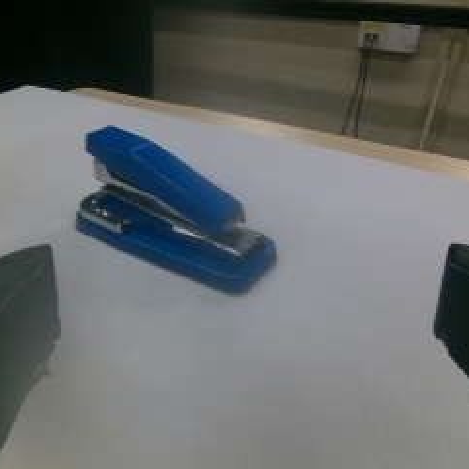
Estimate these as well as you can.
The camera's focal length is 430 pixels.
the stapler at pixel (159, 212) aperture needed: 5.8 centimetres
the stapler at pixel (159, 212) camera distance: 25.9 centimetres
